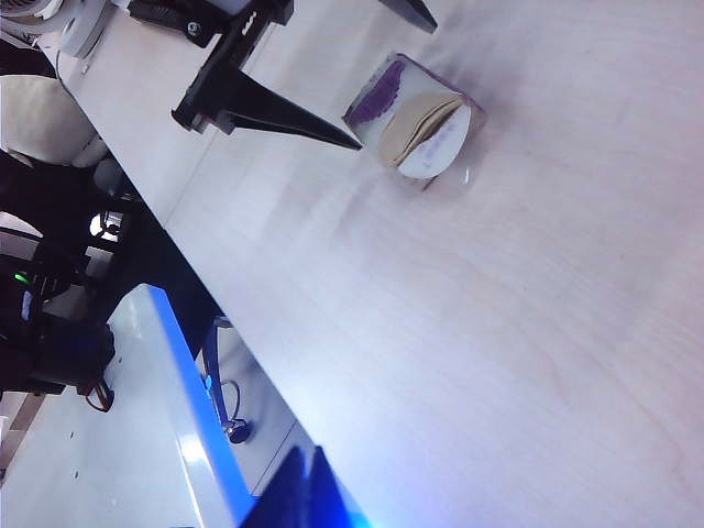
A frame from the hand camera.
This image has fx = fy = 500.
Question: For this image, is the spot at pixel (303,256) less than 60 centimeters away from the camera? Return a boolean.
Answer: true

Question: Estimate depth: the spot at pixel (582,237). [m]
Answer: Its depth is about 0.207 meters.

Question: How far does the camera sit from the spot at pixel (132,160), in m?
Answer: 0.672 meters.

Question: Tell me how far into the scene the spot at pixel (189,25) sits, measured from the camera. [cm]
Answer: About 26.8 centimeters.

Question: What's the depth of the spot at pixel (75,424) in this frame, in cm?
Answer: Somewhere near 48.5 centimeters.

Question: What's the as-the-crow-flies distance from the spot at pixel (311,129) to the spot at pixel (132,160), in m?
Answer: Approximately 0.484 meters.

